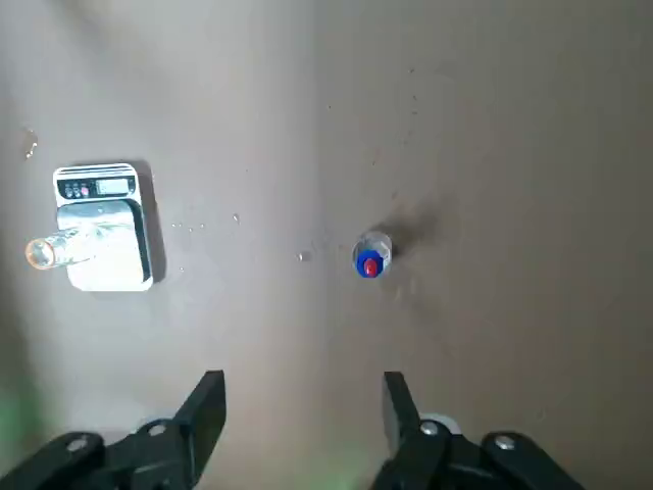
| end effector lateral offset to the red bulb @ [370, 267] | 6.1 centimeters right |
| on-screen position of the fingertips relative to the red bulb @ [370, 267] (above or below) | below |
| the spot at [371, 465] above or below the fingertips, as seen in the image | below |
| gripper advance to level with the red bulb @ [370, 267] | 34.0 centimeters |
